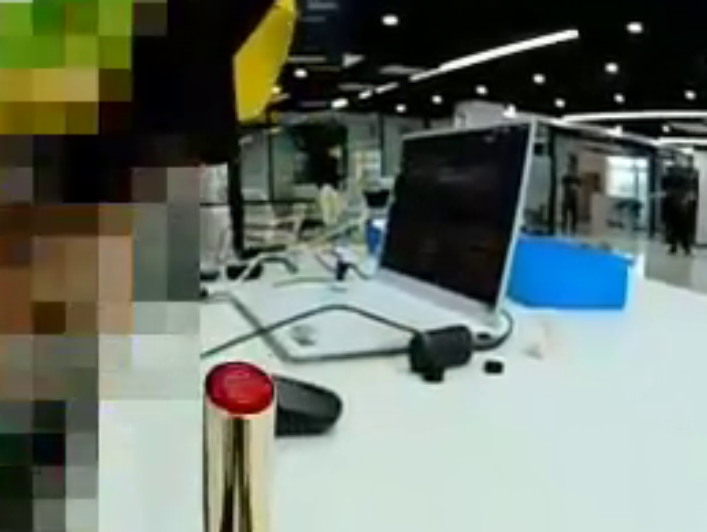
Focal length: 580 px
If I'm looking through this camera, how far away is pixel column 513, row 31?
Along the camera's viewing axis, pixel column 513, row 31 is 4.881 m out.
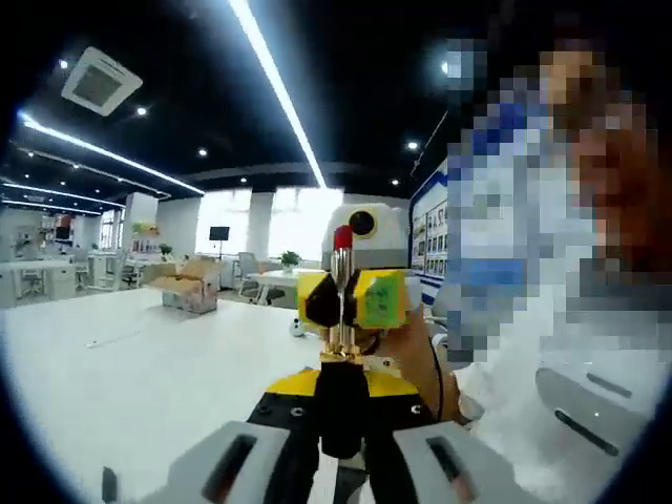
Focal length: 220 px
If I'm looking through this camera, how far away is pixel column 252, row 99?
Along the camera's viewing axis, pixel column 252, row 99 is 2.145 m out.
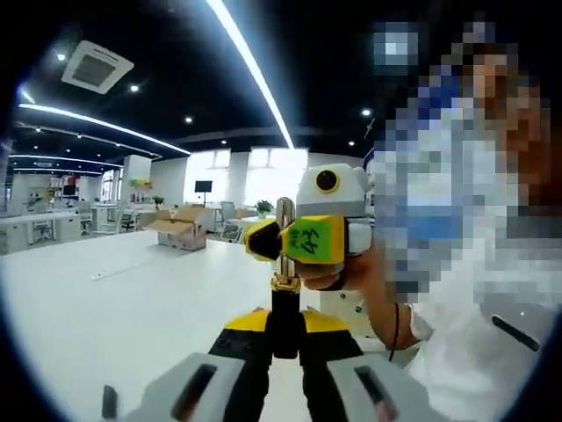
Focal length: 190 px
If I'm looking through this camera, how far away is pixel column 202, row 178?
Along the camera's viewing axis, pixel column 202, row 178 is 5.376 m out.
